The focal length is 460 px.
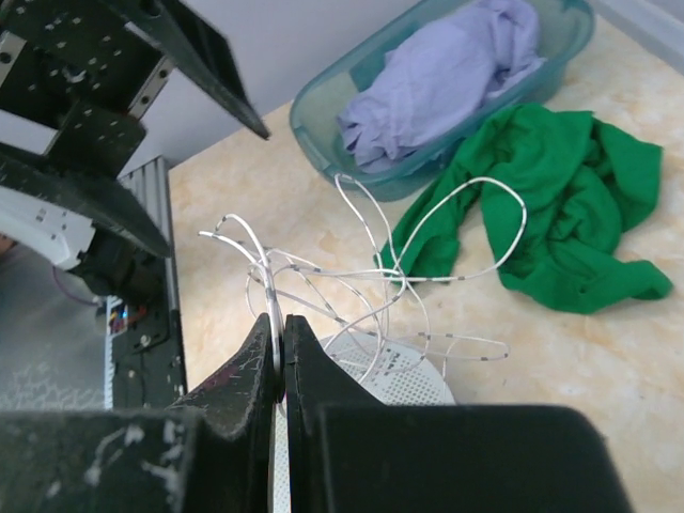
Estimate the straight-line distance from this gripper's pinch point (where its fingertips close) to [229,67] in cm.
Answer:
17.6

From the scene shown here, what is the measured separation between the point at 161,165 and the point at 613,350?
77.0 centimetres

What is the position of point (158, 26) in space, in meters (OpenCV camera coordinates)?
(-0.087, -0.110, 0.212)

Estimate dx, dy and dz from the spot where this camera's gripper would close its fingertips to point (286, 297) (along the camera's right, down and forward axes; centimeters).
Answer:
(-5.6, 3.3, 45.8)

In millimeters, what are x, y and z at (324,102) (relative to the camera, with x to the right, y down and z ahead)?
(-28, -231, 694)

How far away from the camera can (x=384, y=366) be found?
449 millimetres

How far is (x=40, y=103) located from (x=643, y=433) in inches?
20.13

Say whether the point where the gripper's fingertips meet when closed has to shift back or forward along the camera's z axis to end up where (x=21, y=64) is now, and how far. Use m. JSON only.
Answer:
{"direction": "forward", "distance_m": 0.067}

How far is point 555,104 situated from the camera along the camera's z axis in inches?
24.14

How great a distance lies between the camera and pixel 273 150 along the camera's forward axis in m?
0.767

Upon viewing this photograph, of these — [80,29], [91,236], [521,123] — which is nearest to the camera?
[80,29]

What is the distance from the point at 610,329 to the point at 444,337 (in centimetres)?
15.5

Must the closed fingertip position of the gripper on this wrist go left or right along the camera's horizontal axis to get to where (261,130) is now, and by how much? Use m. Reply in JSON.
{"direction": "left", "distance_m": 0.025}

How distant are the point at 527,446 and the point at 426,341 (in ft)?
1.628

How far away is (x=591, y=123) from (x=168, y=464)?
1.861ft

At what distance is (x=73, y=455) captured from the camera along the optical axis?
30 mm

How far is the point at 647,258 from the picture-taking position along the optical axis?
1.587 feet

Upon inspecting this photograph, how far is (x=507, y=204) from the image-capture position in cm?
51.5

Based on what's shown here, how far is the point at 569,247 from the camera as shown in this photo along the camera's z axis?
0.491 meters

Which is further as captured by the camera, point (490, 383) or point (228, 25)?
point (228, 25)

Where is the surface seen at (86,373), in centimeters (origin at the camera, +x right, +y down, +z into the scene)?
(-38.5, 17.6, 65.8)

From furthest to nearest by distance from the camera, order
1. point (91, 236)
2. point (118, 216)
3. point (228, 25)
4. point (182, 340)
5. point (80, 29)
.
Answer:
1. point (228, 25)
2. point (182, 340)
3. point (91, 236)
4. point (118, 216)
5. point (80, 29)

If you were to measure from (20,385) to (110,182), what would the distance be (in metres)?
0.611

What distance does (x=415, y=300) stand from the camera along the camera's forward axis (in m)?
0.544

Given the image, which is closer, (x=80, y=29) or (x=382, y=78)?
(x=80, y=29)

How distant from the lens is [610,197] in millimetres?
488

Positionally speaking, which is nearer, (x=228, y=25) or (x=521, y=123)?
(x=521, y=123)
